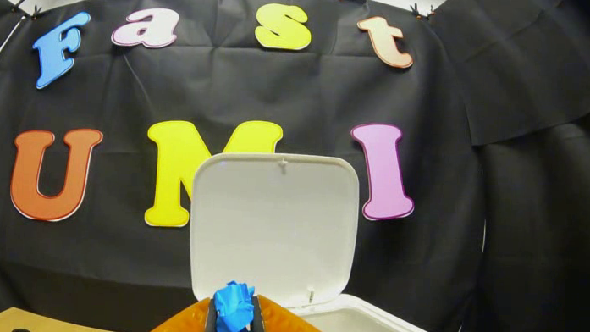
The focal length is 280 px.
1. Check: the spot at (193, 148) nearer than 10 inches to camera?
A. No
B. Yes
A
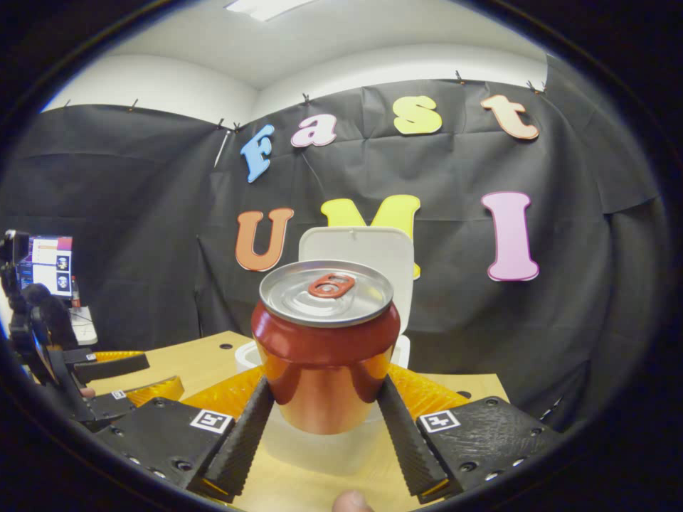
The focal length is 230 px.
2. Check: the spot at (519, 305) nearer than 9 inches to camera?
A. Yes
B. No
B
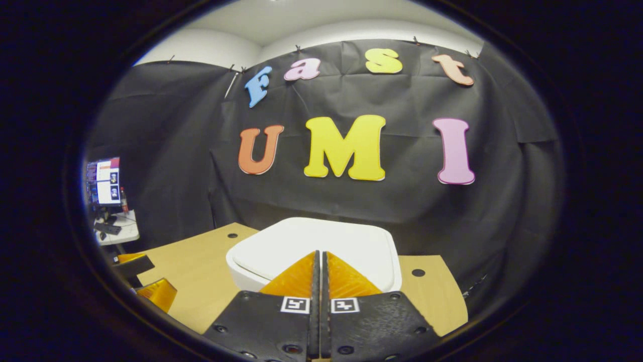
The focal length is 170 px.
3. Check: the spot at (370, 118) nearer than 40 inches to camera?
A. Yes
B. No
A
